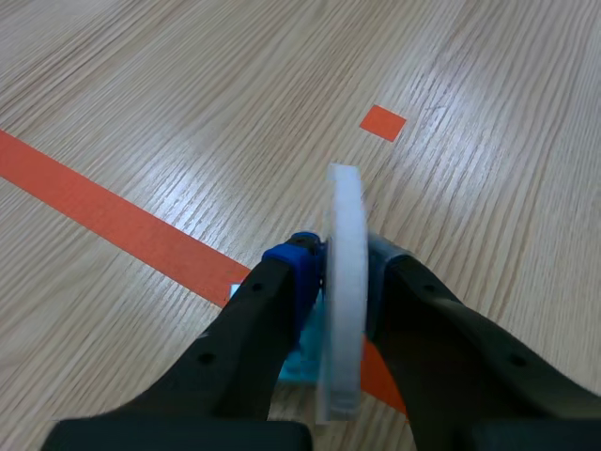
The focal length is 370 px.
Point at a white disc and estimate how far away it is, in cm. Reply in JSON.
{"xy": [339, 387], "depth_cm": 10.6}
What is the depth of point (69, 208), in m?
0.166
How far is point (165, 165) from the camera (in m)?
0.177
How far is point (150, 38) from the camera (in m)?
0.217
